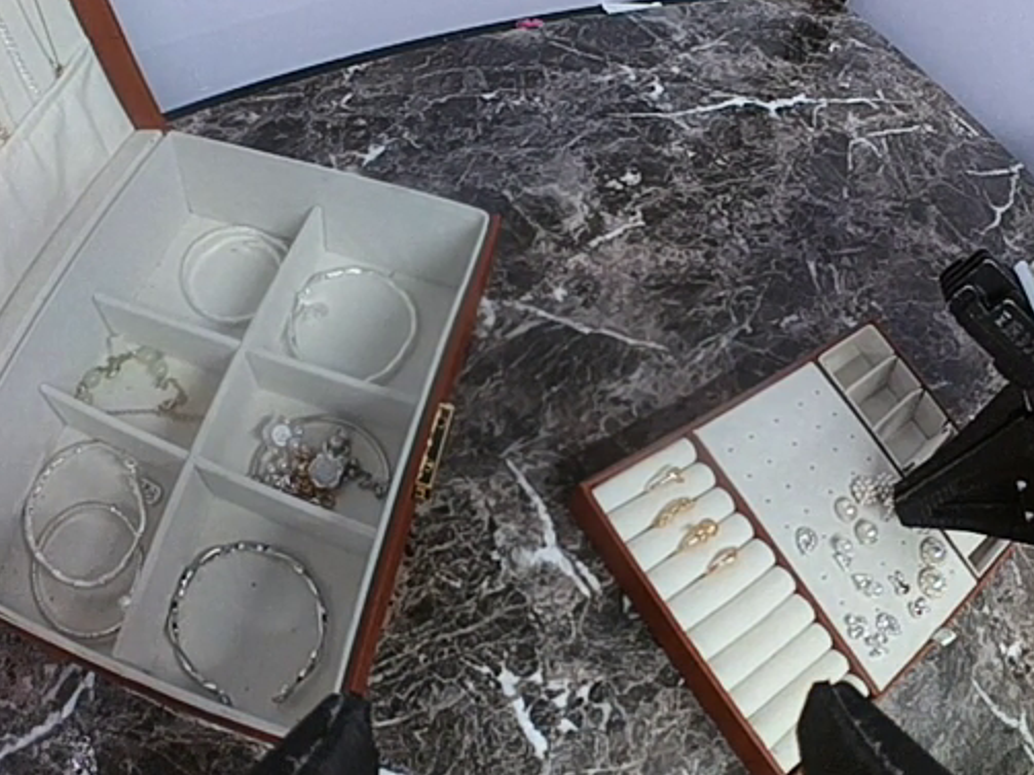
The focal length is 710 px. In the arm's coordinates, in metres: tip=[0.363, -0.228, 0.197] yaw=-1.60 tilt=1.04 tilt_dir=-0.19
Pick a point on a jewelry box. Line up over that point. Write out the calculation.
Jewelry box: pixel (753, 541)
Going straight down, the gripper lands at: (467, 758)
Error right in the picture ≈ 0.117 m
Error up in the picture ≈ 0.090 m
Picture right, in the arm's axes = (cos(yaw), sin(yaw)) = (cos(-1.60), sin(-1.60)) = (-0.029, -1.000)
Picture up, in the arm's axes = (-sin(yaw), cos(yaw)) = (1.000, -0.029)
Move = error right × picture right + error up × picture up = 0.117 × (-0.029, -1.000) + 0.090 × (1.000, -0.029) = (0.087, -0.120) m
New position = tip + move = (0.363, -0.228) + (0.087, -0.120) = (0.450, -0.348) m
Distance to move = √(0.087² + (-0.120)²) = 0.148 m
Lined up already (within 0.02 m)? 0.148 ≥ 0.02, so no
